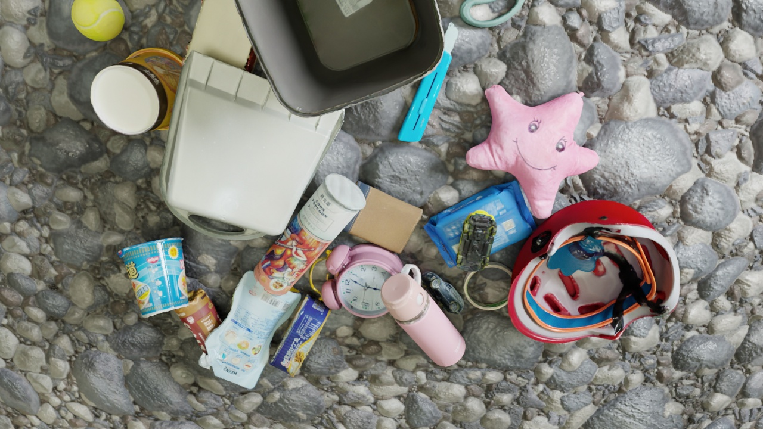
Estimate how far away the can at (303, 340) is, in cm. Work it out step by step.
Edge pixels: (319, 300), (281, 370)
Actual span across the view ~ 13.5 cm
Span in the image = sqrt((319 - 281)**2 + (370 - 300)**2) = 80 px
Focal length ~ 550 px
Depth = focal length * actual span / span in the image = 550 * 13.5 / 80 = 92.8 cm
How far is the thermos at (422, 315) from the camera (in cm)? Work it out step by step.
Edge pixels: (393, 274), (451, 365)
Actual span across the view ~ 17.2 cm
Span in the image = sqrt((451 - 393)**2 + (365 - 274)**2) = 108 px
Depth = focal length * actual span / span in the image = 550 * 17.2 / 108 = 87.6 cm
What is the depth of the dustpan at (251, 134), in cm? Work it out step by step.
Edge pixels: (183, 66), (340, 129)
Actual span across the view ~ 25.0 cm
Span in the image = sqrt((340 - 183)**2 + (129 - 66)**2) = 169 px
Depth = focal length * actual span / span in the image = 550 * 25.0 / 169 = 81.4 cm
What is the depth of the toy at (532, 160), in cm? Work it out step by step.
Edge pixels: (465, 158), (599, 158)
Actual span across the view ~ 19.1 cm
Span in the image = 599 - 465 = 134 px
Depth = focal length * actual span / span in the image = 550 * 19.1 / 134 = 78.4 cm
